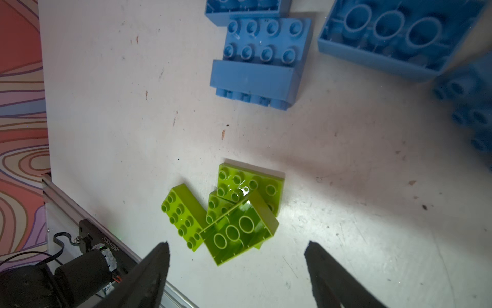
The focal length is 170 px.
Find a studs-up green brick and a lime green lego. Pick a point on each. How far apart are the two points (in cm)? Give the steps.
Studs-up green brick: pixel (182, 207), depth ≈ 18.7 cm
Lime green lego: pixel (246, 226), depth ≈ 13.5 cm
Offset in the image plane ≈ 6.7 cm
Depth offset = 18.7 - 13.5 = 5.2 cm
Total distance = √(offset in the image plane² + depth offset²) = √(6.7² + 5.2²) = 8.5 cm
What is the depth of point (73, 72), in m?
0.299
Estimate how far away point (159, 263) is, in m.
0.081
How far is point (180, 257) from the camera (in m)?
0.229
